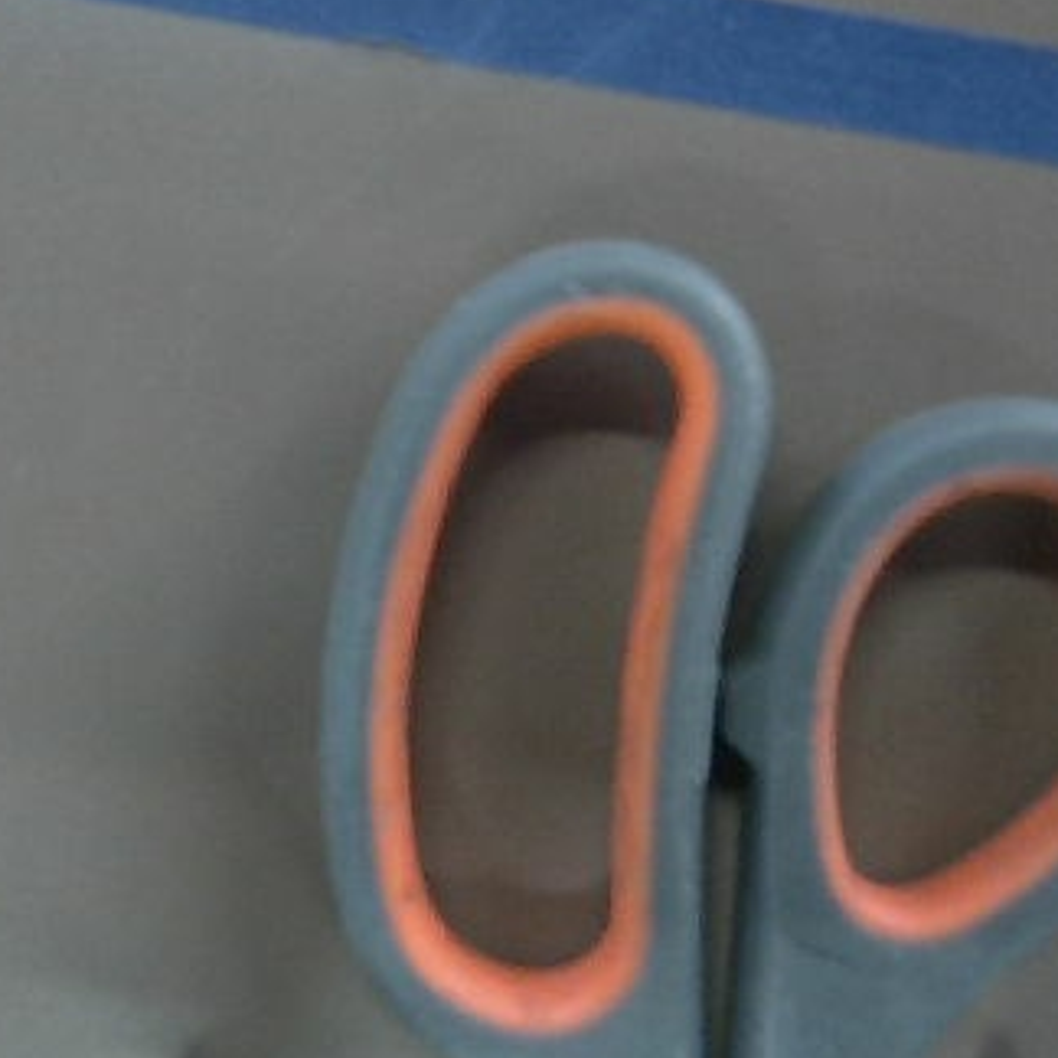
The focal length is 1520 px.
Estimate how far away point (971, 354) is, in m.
0.141
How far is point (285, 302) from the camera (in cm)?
14.1
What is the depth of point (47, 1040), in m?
0.149
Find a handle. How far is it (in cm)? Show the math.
Location: (589, 1043)
Edge pixels: (325, 789), (699, 817)
Span in the image = √((699 − 325)² + (817 − 789)²) = 375 px
Actual span ≈ 3.5 cm
Distance = focal length × actual span ÷ span in the image = 1520 × 3.5 ÷ 375 = 14.2 cm
